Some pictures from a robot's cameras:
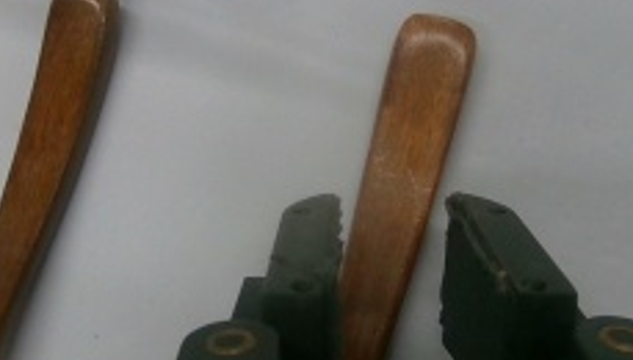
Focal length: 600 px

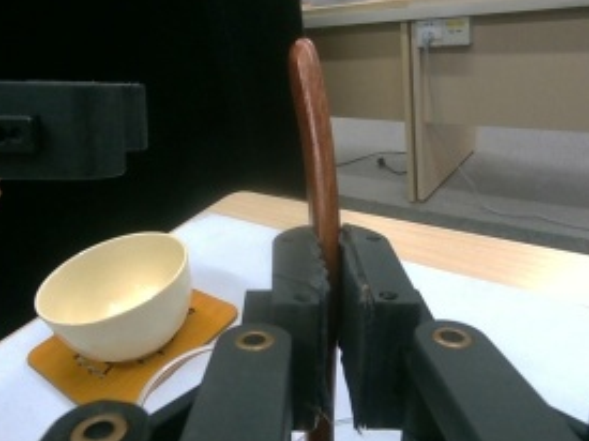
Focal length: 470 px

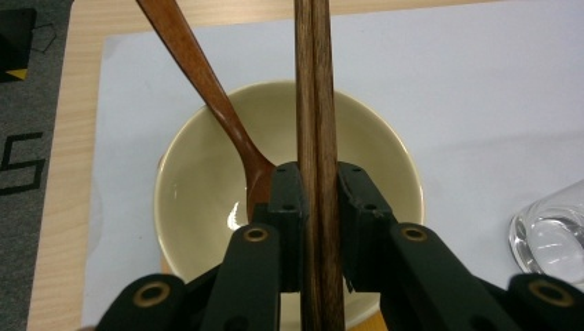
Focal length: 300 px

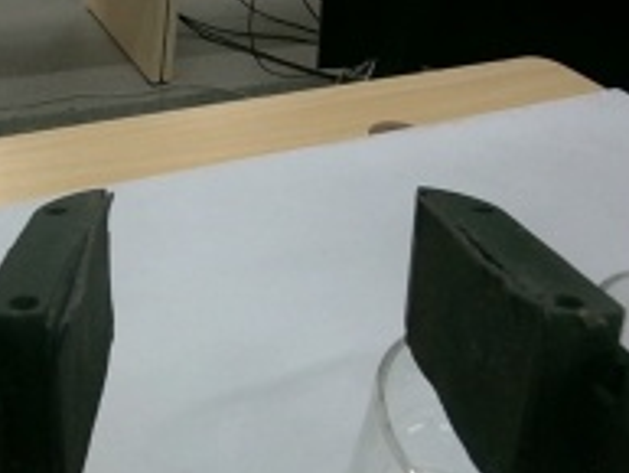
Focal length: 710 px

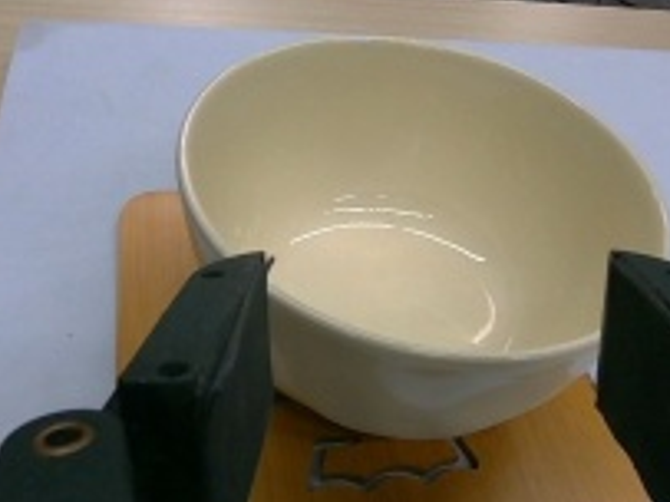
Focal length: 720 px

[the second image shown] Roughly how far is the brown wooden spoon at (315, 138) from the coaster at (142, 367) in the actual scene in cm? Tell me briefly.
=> The distance is about 32.7 cm.
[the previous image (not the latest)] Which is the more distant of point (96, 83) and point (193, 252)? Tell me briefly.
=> My answer is point (96, 83).
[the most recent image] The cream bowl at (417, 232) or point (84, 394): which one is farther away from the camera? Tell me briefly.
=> The cream bowl at (417, 232) is the more distant one.
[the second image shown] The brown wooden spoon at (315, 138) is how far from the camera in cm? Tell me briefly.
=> Approximately 8.5 cm.
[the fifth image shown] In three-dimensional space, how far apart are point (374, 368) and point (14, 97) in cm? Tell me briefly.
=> Straight line: 21.5 cm.
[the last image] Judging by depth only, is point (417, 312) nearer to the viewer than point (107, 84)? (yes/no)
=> yes
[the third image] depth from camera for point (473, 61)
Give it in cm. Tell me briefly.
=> Roughly 27.3 cm.
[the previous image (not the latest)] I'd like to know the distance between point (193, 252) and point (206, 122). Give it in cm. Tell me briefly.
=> That's roughly 16.6 cm.
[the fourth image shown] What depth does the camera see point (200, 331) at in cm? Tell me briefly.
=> 32.2 cm or so.
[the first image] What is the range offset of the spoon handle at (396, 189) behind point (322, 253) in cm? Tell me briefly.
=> By about 3.9 cm.
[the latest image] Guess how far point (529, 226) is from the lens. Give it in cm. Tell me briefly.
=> Approximately 21.9 cm.
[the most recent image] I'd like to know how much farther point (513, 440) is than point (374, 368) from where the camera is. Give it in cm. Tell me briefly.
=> Roughly 5.8 cm farther from the camera.
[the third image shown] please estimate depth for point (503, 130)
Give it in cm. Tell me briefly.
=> 24.1 cm or so.
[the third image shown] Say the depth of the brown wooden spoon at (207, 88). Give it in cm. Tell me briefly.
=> That's 14.2 cm.
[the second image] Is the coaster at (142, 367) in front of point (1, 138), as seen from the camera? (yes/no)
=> no
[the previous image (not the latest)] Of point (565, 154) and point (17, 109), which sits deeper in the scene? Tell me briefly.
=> That's point (17, 109).
